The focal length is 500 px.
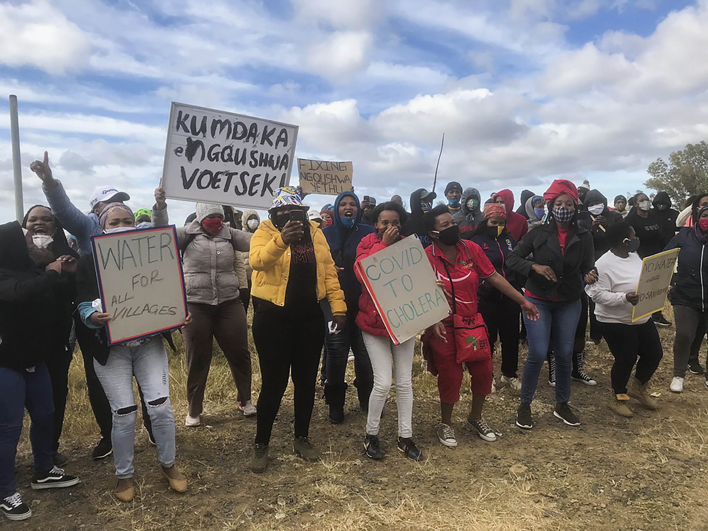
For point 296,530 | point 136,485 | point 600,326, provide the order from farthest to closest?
point 600,326
point 136,485
point 296,530

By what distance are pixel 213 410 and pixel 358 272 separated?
259 centimetres

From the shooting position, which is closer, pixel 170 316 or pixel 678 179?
pixel 170 316

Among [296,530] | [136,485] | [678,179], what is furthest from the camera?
[678,179]

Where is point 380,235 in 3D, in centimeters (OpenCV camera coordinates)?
(24, -26, 440)

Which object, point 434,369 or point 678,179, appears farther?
point 678,179

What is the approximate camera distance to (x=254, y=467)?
4141mm

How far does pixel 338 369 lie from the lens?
5.04 m

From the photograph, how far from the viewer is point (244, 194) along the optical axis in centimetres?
516

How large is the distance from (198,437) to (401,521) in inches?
92.5

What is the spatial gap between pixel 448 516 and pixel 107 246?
2.98 m

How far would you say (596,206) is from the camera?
747cm

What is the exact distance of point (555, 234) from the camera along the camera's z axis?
4.79 m

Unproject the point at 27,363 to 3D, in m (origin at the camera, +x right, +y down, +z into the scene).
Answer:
(-2.34, 0.70, 3.60)

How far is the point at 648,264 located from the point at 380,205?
288cm

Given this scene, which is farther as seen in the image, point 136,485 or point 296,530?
point 136,485

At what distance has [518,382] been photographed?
20.3 ft

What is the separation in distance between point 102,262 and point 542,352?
388 centimetres

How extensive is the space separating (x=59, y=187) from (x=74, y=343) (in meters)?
1.90

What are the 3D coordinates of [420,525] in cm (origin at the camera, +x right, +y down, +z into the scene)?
(44, 172, 332)

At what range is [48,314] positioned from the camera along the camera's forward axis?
12.2ft

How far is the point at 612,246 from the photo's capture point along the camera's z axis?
5.31 m

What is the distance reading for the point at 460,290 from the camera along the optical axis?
441 centimetres
